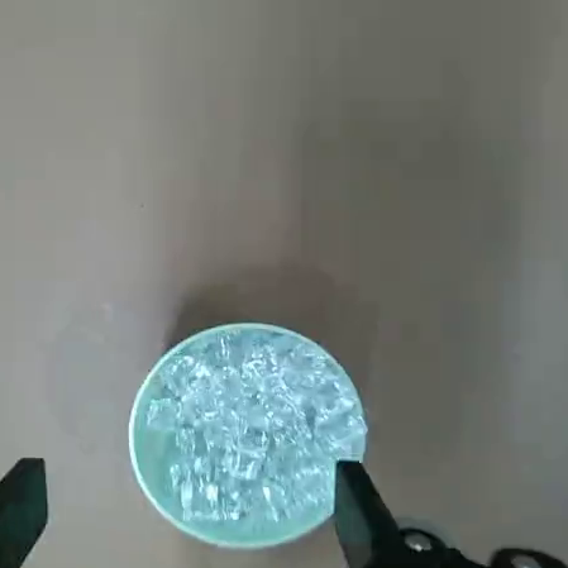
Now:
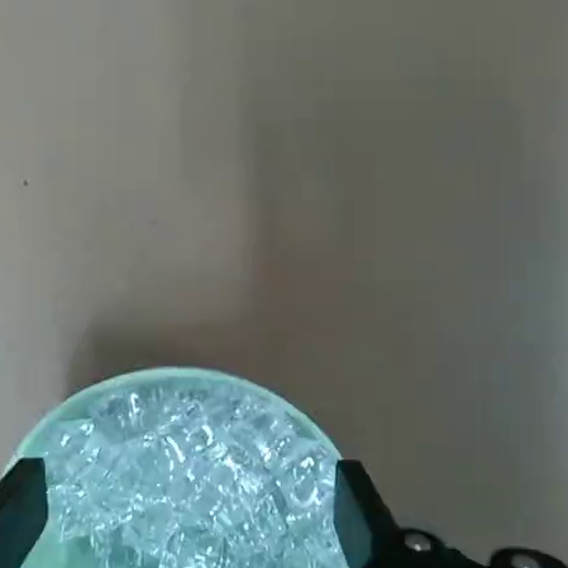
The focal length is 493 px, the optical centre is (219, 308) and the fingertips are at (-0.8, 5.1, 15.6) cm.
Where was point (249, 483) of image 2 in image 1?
[294, 401]
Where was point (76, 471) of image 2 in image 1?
[185, 389]
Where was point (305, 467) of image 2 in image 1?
[332, 389]
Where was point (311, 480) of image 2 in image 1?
[336, 397]
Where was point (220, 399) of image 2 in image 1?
[281, 344]
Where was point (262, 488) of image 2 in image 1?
[302, 405]
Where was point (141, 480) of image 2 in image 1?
[223, 400]
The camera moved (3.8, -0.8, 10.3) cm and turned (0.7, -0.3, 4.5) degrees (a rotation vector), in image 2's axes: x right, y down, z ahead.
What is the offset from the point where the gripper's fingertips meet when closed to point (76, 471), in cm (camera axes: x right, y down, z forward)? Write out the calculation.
Same point in image 1: (185, 389)
Lens distortion: small
Without the rotation = (185, 389) rotated by (-0.7, 0.3, -4.5) degrees = (194, 397)
Parallax in x = 194 - 76 = 118 px
Pixels from centre = 194 - 219 = -25 px
Depth = (focal length × move right - pixels from centre × move ahead) / parallax = (493 × 3.8 - (-25) × 10.3) / 118 = (1873.4 - (-257.5)) / 118 = 2130.9 / 118 = 18.1 cm
Right of the camera = (x - centre x) × depth / focal length = (76 - 219) × 18.1 / 493 = -5.3 cm
Down from the camera = (y - centre y) × depth / focal length = (471 - 308) × 18.1 / 493 = 6.0 cm
Offset = (right, down, depth) - fingertips = (-5.3, 6.0, 18.1) - (-0.8, 5.1, 15.6) = (-4.5, 0.9, 2.5) cm
Between the fingers? no
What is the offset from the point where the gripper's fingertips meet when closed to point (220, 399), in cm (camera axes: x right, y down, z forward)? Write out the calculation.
Same point in image 1: (281, 344)
Lens distortion: small
Without the rotation = (281, 344) rotated by (-0.7, 0.3, -4.5) degrees = (287, 345)
Parallax in x = 287 - 220 = 67 px
Pixels from centre = 287 - 219 = 68 px
Depth = (focal length × move right - pixels from centre × move ahead) / parallax = (493 × 3.8 - 68 × 10.3) / 67 = (1873.4 - 700.4) / 67 = 1173 / 67 = 17.5 cm
Right of the camera = (x - centre x) × depth / focal length = (220 - 219) × 17.5 / 493 = 0.0 cm
Down from the camera = (y - centre y) × depth / focal length = (399 - 308) × 17.5 / 493 = 3.2 cm
Offset = (right, down, depth) - fingertips = (0.0, 3.2, 17.5) - (-0.8, 5.1, 15.6) = (0.8, -1.9, 1.9) cm
Between the fingers? no
